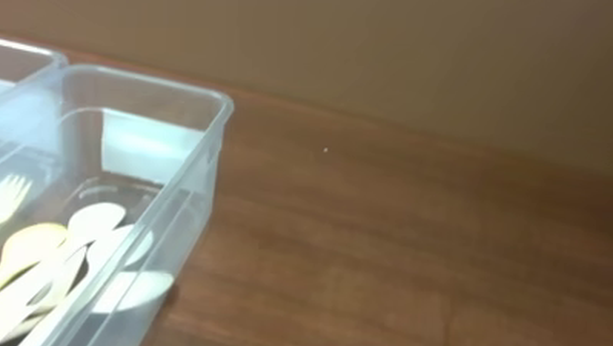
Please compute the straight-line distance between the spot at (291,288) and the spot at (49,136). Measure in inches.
8.6
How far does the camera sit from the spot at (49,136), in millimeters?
380
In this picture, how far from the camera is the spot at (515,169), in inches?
22.5
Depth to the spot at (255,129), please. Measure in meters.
0.544
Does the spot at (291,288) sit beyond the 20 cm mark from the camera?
Yes.
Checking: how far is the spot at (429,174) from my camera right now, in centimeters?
52.6
